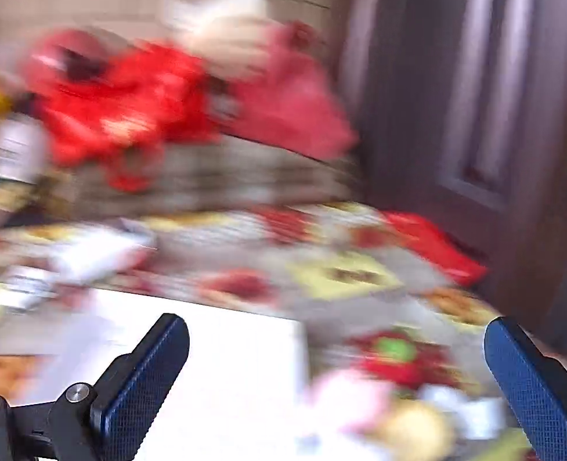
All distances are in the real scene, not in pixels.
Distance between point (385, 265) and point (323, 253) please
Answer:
Straight line: 0.124 m.
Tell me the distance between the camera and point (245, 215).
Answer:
Roughly 0.756 m from the viewpoint.
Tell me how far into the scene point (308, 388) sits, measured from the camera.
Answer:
Roughly 0.379 m from the viewpoint.
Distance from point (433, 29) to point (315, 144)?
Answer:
Estimated: 0.513 m.
